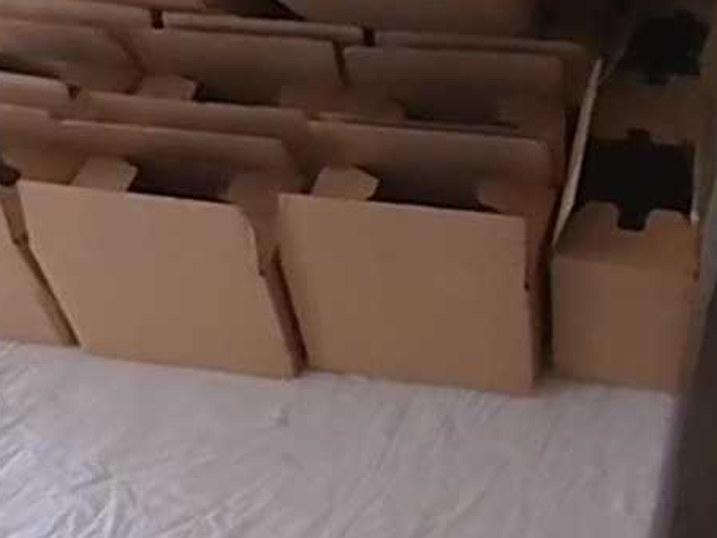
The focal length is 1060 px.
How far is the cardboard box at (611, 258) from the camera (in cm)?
98.2
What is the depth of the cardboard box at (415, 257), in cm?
98.8
